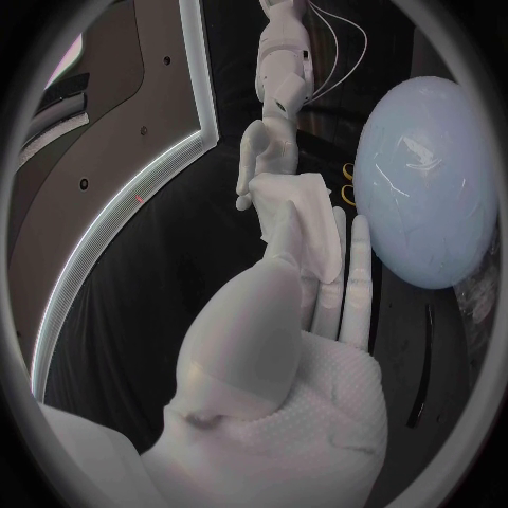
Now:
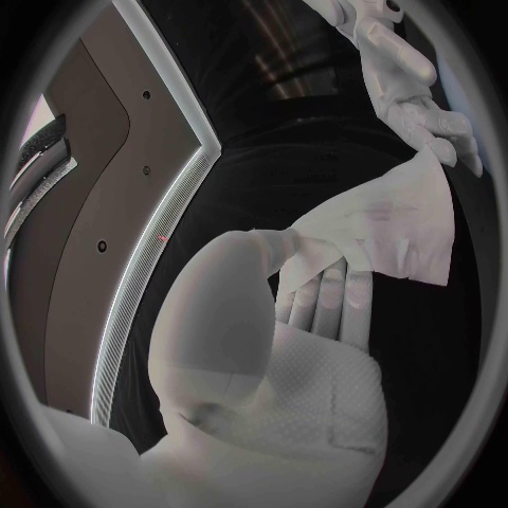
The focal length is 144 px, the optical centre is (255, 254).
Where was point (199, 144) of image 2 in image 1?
[199, 127]
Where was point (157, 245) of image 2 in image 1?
[132, 203]
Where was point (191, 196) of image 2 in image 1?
[176, 172]
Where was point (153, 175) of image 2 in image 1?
[148, 138]
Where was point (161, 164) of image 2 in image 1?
[158, 131]
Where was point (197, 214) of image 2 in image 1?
[176, 191]
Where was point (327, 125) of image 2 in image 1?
[313, 164]
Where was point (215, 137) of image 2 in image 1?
[216, 127]
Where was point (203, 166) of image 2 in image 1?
[196, 149]
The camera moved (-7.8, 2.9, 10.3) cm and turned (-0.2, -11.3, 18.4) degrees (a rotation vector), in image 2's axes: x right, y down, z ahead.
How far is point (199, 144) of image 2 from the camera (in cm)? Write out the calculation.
Same point in image 1: (199, 127)
Lens distortion: too large to triangulate
Depth by eye ≈ 119.7 cm
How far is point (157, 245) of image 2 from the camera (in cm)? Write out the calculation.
Same point in image 1: (132, 203)
Lens distortion: too large to triangulate
Depth by eye ≈ 106.3 cm
